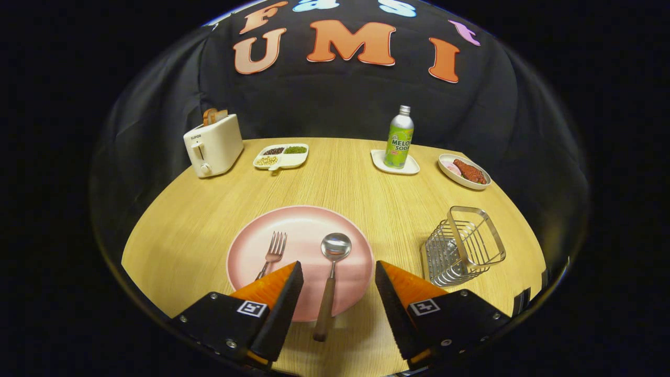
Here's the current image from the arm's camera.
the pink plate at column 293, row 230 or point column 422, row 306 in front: point column 422, row 306
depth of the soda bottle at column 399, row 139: 38.0 cm
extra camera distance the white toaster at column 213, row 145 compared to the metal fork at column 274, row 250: 11.3 cm
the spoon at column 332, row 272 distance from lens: 20.1 cm
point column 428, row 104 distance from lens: 56.0 cm
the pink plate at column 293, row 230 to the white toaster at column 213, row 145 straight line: 34.2 cm
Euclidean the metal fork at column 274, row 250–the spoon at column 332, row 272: 9.2 cm
